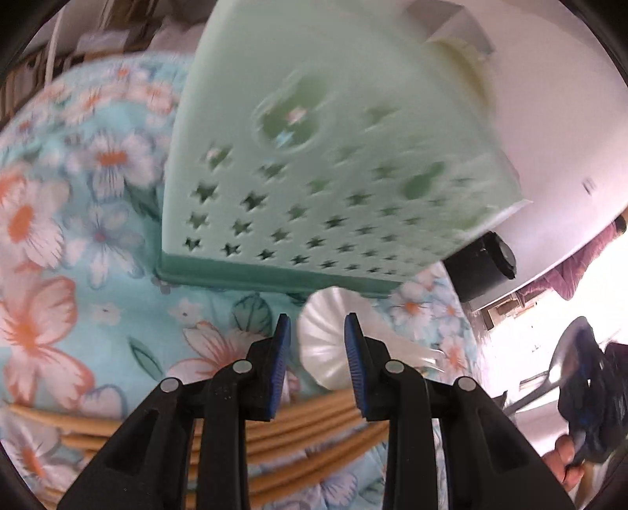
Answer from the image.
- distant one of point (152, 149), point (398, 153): Point (152, 149)
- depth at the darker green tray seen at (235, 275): 11.5 cm
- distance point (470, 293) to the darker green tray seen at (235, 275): 155.9 cm
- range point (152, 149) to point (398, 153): 15.4 cm
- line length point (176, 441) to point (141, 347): 4.6 cm
